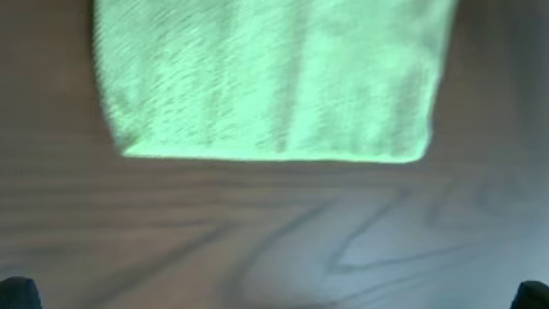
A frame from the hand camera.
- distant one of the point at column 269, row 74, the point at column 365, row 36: the point at column 365, row 36
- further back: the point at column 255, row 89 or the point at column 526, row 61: the point at column 526, row 61
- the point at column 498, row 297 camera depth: 636 mm
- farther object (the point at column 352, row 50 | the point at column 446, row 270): the point at column 446, row 270
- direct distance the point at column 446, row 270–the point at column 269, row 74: 326 mm
